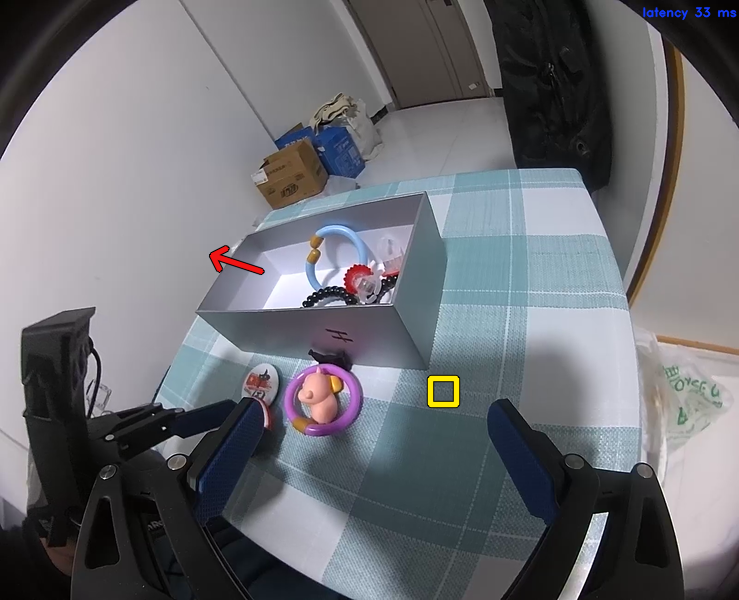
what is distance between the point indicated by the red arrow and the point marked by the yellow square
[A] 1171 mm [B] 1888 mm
A
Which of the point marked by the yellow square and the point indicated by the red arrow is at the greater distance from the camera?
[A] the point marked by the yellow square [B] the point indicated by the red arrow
B
